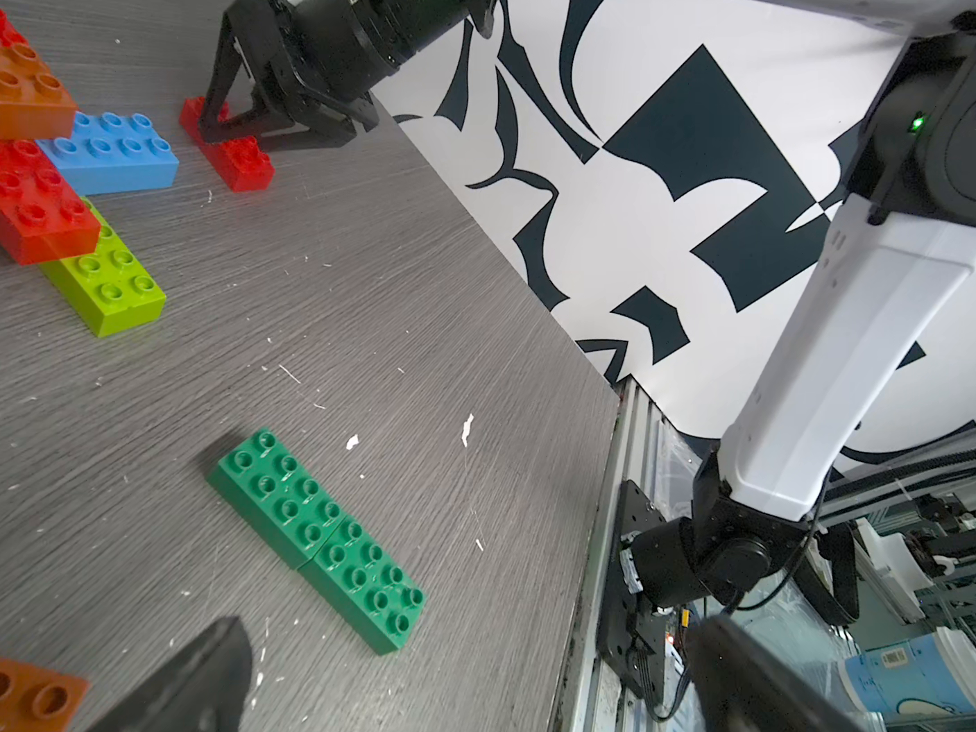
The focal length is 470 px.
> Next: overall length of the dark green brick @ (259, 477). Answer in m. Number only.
0.063
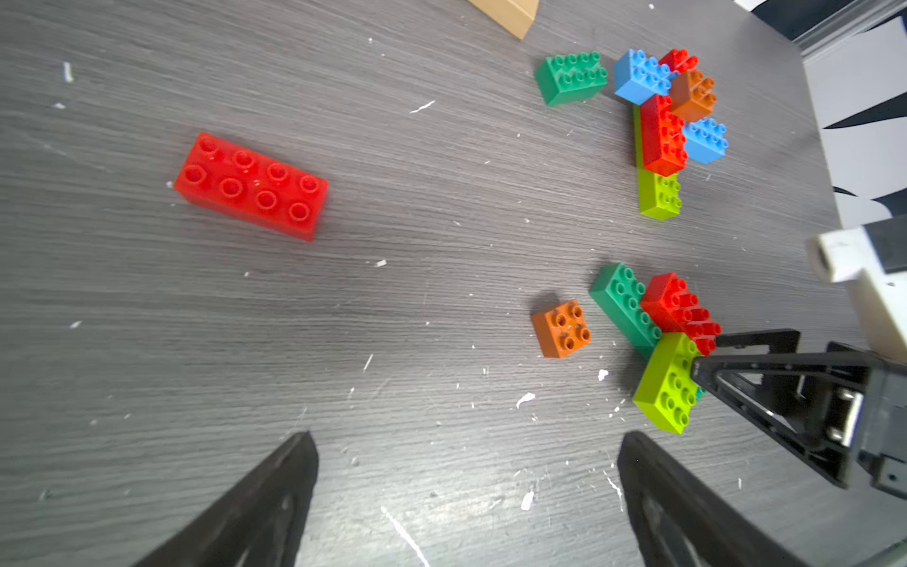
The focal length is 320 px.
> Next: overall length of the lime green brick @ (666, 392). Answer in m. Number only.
0.069
